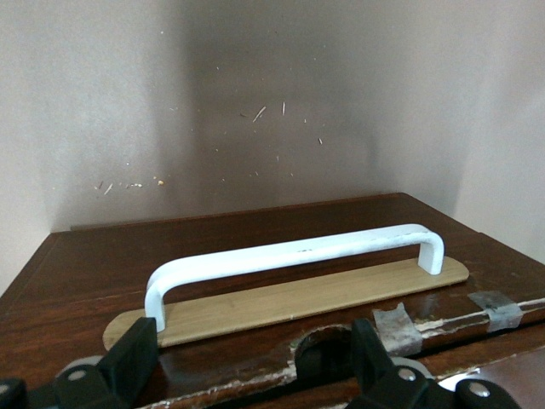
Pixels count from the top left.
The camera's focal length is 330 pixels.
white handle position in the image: (289, 256)
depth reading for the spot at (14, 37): 224 millimetres
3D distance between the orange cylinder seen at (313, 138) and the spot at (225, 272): can't see any orange cylinder
